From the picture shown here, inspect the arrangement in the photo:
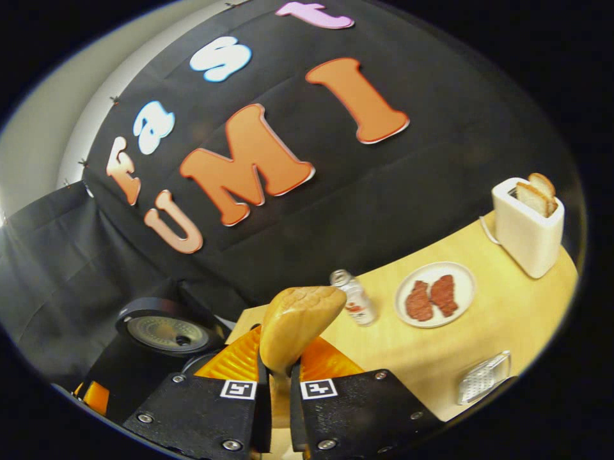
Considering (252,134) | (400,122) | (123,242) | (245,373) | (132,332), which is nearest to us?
(245,373)

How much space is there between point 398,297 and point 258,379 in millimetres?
478

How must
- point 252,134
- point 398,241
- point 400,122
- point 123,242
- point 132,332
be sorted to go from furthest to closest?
1. point 123,242
2. point 398,241
3. point 252,134
4. point 400,122
5. point 132,332

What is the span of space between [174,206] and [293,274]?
0.559 metres

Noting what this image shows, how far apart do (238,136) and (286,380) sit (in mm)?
618

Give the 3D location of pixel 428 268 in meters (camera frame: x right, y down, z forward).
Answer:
(0.328, 0.112, 0.464)

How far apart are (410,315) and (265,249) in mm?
523

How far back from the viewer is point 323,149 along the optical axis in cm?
50.9

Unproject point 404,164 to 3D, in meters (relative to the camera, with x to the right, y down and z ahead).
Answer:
(0.274, -0.201, 0.490)

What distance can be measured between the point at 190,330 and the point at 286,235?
0.435m

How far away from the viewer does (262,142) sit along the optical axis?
515 millimetres

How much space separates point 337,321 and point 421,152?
0.584 metres

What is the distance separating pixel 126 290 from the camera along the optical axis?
0.705m

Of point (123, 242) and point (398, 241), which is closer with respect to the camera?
point (398, 241)

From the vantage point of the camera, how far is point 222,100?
453 millimetres

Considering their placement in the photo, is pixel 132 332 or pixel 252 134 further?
pixel 252 134

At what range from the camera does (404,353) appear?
32.0 cm

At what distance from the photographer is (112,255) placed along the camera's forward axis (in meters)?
0.672

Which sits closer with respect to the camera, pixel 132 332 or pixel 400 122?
pixel 132 332

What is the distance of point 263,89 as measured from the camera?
17.00 inches

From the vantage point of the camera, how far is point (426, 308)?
381mm

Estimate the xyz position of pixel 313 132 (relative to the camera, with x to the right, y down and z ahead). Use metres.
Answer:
(0.025, -0.294, 0.488)

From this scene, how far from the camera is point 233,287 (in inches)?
33.14
